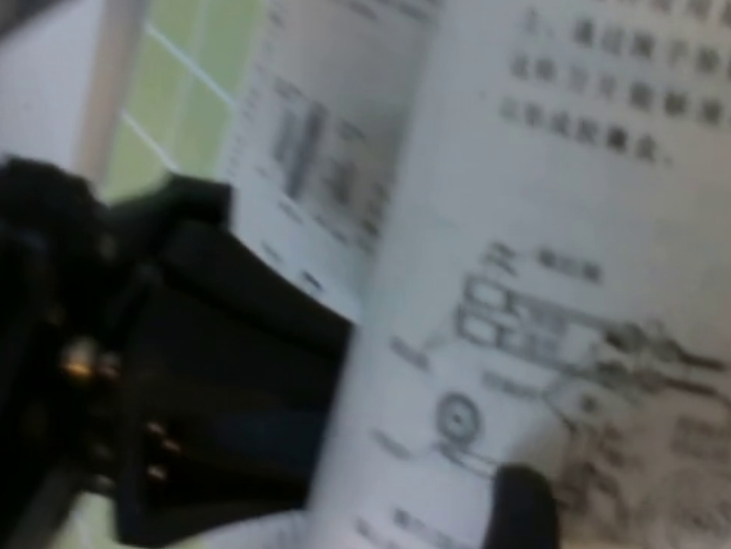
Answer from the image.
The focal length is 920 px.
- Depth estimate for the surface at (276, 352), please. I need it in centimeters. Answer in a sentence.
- The distance from the camera to the surface at (276, 352) is 18.3 centimeters.
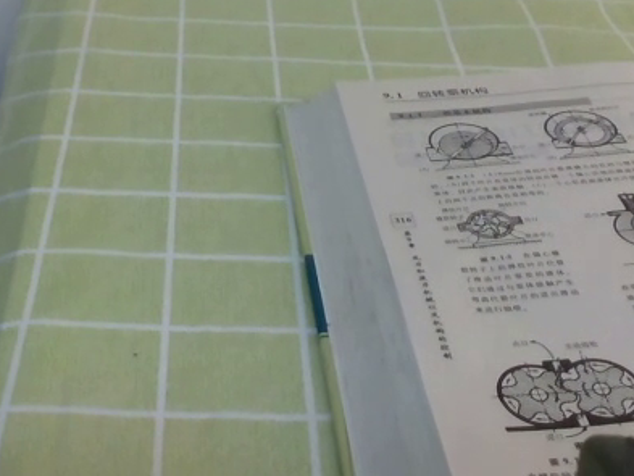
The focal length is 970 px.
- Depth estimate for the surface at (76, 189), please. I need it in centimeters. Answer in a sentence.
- The distance from the camera to the surface at (76, 189) is 41.1 centimeters.
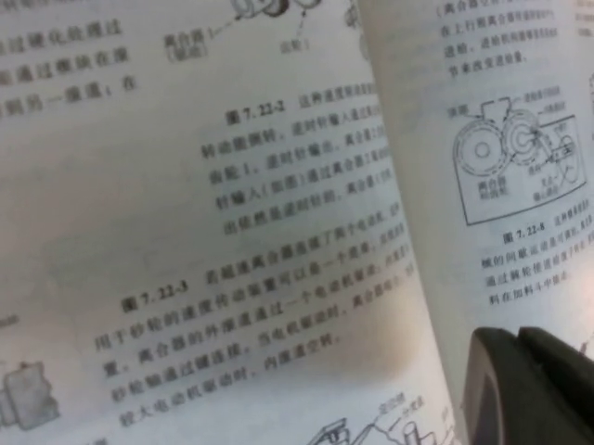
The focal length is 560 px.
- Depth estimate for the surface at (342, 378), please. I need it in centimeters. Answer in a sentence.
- The distance from the camera to the surface at (342, 378) is 14.0 centimeters.
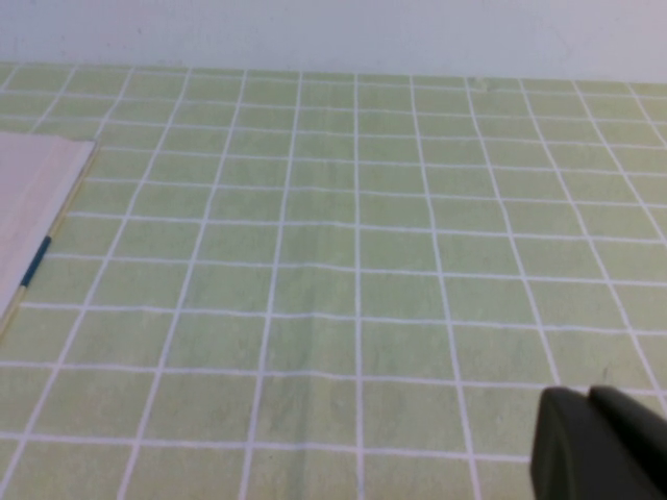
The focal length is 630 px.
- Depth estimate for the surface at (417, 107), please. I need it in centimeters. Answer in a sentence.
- The distance from the camera to the surface at (417, 107) is 52.2 centimeters.
